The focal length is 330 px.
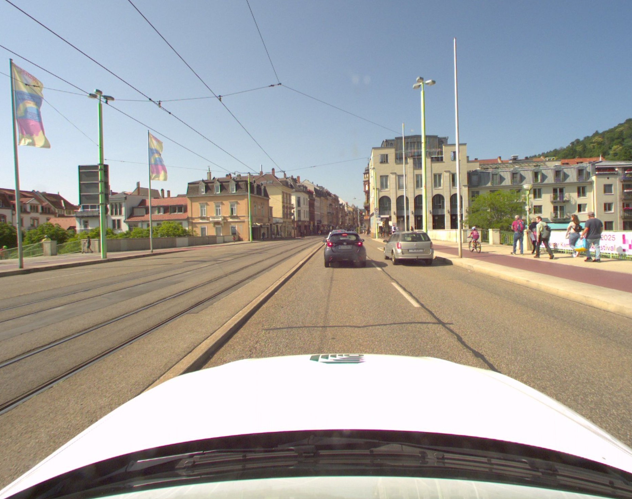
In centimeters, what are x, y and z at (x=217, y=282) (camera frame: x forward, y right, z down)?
(990, -285, 93)

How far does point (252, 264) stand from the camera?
1559 cm

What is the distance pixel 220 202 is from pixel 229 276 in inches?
1938

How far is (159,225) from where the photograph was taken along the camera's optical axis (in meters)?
49.1

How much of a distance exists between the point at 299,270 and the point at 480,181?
49.0m

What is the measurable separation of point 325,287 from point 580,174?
57.7 meters

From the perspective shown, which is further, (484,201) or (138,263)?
(484,201)

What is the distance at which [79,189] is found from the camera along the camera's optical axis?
2235 centimetres

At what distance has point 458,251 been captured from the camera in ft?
57.6

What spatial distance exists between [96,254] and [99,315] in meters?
23.8

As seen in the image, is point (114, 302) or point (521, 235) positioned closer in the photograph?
point (114, 302)

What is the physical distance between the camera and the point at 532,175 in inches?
1971

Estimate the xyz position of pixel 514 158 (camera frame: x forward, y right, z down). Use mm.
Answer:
(65557, 41184, -18598)

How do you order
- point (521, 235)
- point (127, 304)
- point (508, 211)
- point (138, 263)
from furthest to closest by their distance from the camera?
point (508, 211)
point (138, 263)
point (521, 235)
point (127, 304)

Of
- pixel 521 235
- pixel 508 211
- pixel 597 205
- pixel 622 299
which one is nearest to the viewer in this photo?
pixel 622 299

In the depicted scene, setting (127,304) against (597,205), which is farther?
(597,205)

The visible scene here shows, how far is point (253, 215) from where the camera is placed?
59.7 meters

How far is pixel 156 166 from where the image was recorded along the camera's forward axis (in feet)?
90.5

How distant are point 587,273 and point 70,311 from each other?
12.4m

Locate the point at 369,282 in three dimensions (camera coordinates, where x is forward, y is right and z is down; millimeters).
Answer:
(9526, 1552, 927)

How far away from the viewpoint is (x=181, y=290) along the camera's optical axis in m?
8.67

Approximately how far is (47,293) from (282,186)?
68.5 m

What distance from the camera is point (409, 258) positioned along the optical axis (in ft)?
42.9
